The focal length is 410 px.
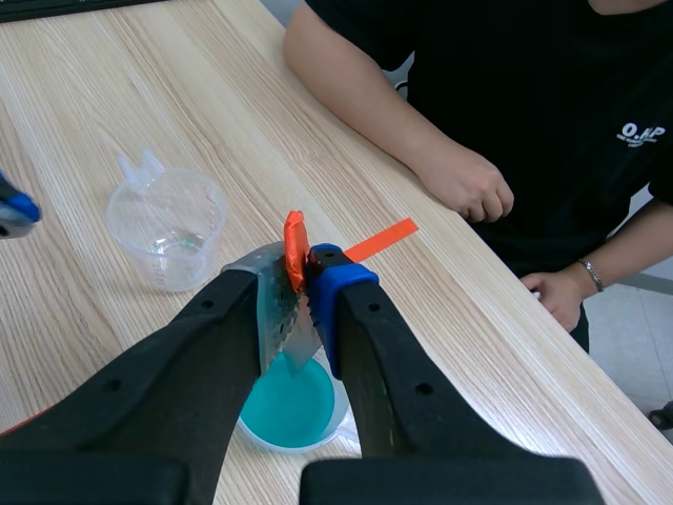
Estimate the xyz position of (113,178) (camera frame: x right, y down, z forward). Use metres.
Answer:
(-0.254, -0.080, 0.450)

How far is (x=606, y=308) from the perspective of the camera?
135.0 centimetres

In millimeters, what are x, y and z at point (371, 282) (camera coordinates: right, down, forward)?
(7, 8, 100)

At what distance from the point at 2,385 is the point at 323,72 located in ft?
1.571

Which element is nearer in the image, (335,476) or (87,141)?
(335,476)

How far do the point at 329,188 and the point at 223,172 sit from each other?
0.127 m

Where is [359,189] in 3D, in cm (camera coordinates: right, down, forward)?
(2.0, -7.5, 50.9)

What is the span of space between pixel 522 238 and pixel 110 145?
1.889ft

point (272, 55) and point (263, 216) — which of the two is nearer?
point (263, 216)

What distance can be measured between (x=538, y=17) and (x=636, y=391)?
123.4 centimetres

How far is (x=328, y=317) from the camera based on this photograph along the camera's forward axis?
4.06 inches

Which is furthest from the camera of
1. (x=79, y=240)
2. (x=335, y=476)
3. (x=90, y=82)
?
(x=90, y=82)

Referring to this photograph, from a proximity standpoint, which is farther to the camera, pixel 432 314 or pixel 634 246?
pixel 634 246

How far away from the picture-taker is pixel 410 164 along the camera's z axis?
53.1 centimetres

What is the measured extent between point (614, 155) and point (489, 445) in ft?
1.911

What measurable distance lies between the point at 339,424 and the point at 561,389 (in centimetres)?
25.5

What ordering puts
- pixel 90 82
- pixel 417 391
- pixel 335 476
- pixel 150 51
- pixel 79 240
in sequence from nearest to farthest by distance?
1. pixel 335 476
2. pixel 417 391
3. pixel 79 240
4. pixel 90 82
5. pixel 150 51

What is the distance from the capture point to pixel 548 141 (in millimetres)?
518

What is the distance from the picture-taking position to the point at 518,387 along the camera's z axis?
425 mm

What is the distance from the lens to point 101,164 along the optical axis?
45.5 cm

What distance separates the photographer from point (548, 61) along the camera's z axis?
1.498 feet

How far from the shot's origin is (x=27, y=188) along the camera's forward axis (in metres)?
0.422

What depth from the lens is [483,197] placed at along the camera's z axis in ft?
1.684
